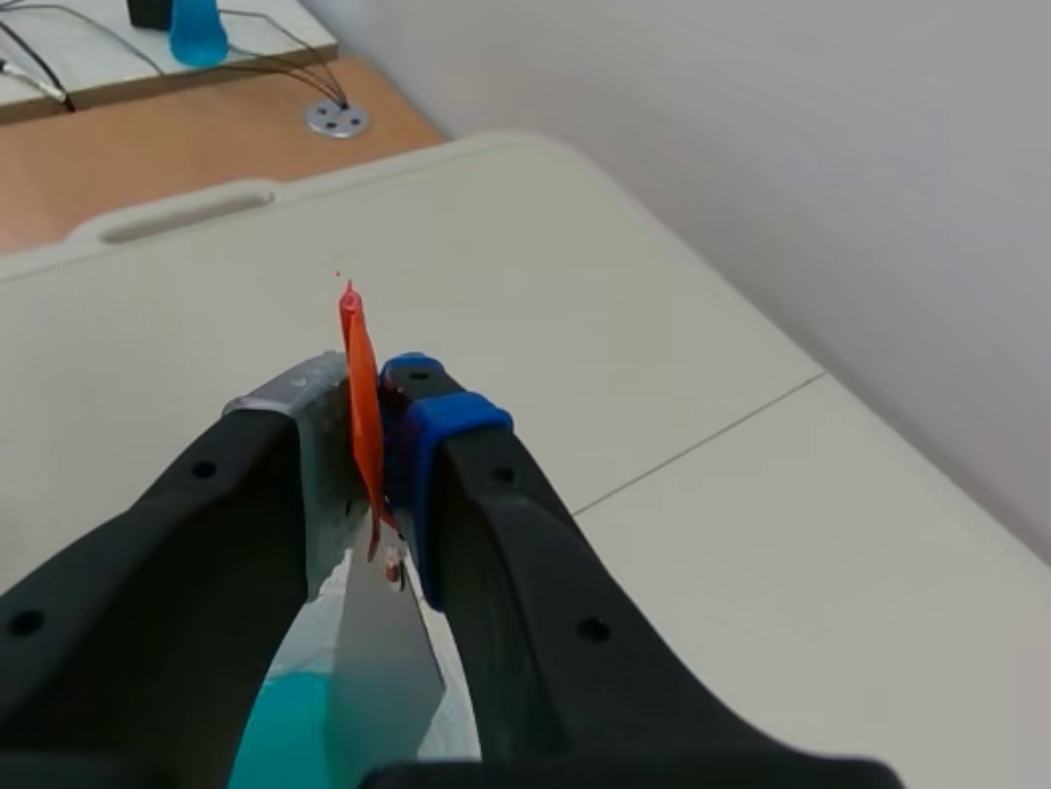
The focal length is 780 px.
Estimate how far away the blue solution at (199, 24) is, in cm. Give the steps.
Actual size: about 5.6 cm
Edges: (171, 24), (221, 24)
Size in the image = 221 - 171 = 50 px
Distance from the camera = focal length * actual size / size in the image = 780 * 5.6 / 50 = 87.4 cm
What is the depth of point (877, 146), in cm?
51.5
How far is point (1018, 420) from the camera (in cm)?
50.7
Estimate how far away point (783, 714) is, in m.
0.32
